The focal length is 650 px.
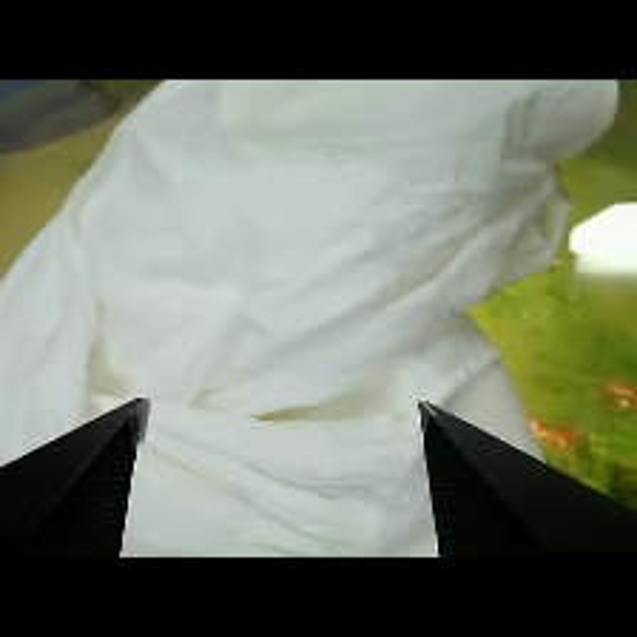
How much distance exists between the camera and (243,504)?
44.1cm

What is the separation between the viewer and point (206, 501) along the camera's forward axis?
45.6 centimetres

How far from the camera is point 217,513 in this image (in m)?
0.45

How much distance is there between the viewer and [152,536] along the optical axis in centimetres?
47.2

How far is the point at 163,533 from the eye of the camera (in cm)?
46.7
